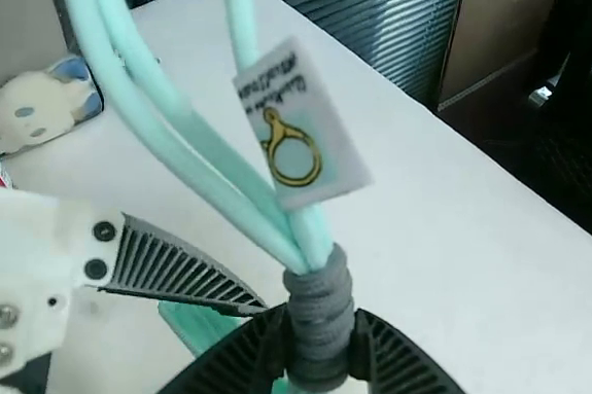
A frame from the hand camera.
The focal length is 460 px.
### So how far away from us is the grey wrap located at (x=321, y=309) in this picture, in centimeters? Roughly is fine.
12 cm.

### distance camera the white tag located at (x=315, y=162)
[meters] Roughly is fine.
0.09 m.

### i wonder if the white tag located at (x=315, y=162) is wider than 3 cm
No.

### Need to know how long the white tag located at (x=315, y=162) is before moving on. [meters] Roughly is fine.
0.03 m.

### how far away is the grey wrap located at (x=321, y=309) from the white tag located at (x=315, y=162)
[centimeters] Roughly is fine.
4 cm.

